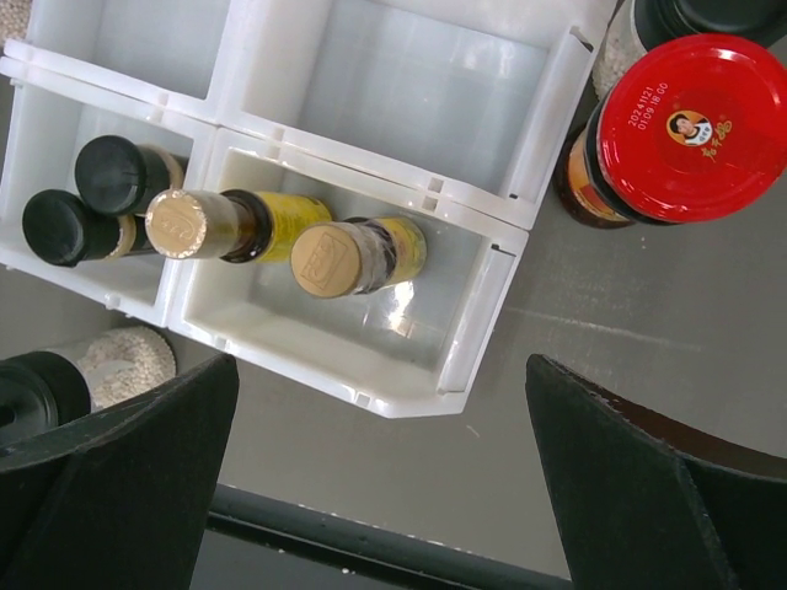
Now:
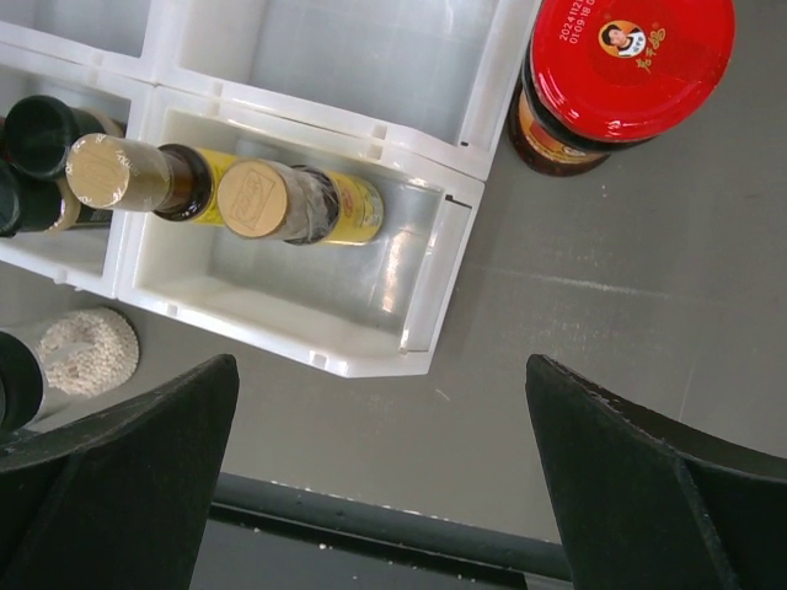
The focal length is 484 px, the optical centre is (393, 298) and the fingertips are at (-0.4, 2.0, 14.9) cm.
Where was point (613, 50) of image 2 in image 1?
[680, 138]
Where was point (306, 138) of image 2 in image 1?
[363, 186]
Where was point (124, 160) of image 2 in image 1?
[202, 215]
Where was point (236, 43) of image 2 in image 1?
[293, 82]
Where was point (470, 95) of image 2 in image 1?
[521, 149]
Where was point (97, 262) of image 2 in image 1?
[147, 289]
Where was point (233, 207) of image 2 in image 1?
[305, 267]
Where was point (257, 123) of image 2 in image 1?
[315, 168]
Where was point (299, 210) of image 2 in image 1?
[367, 272]
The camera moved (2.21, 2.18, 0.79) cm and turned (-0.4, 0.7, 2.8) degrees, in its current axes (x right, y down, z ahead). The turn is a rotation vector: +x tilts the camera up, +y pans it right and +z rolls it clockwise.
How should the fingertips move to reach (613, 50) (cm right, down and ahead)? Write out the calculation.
Match in image 1: (680, 138)
Lens distortion: small
Without the rotation = (680, 138) rotated by (0.4, -0.7, -2.8) degrees = (665, 122)
Shift in y = 122 - 50 = 72 px
Pixels from centre = 122 - 298 = -176 px
Depth = (focal length · move down - pixels from centre · move ahead) / shift = (484 · 2.18 - (-176) · 0.79) / 72 = (1055.12 - (-139.04)) / 72 = 1194.16 / 72 = 16.6 cm
Right of the camera ≈ 7.7 cm
Down from the camera ≈ -8.6 cm
Offset = (right, down, depth) - fingertips = (7.7, -8.6, 16.6) - (-0.4, 2.0, 14.9) = (8.1, -10.6, 1.7) cm
Is that point where the fingertips would close? no
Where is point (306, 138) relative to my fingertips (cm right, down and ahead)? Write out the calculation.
Match in image 1: (363, 186)
Lens distortion: small
Without the rotation = (363, 186) rotated by (0.4, -0.7, -2.8) degrees = (351, 184)
Shift in y = 184 - 138 = 46 px
Pixels from centre = 184 - 298 = -114 px
Depth = (focal length · move down - pixels from centre · move ahead) / shift = (484 · 2.18 - (-114) · 0.79) / 46 = (1055.12 - (-90.06)) / 46 = 1145.18 / 46 = 24.9 cm
Right of the camera = (x - centre x) · depth / focal length = (306 - 393) · 24.9 / 484 = -4.5 cm
Down from the camera = (y - centre y) · depth / focal length = (138 - 298) · 24.9 / 484 = -8.2 cm
Offset = (right, down, depth) - fingertips = (-4.5, -8.2, 24.9) - (-0.4, 2.0, 14.9) = (-4.1, -10.2, 10.0) cm
Is that point where the fingertips would close? no
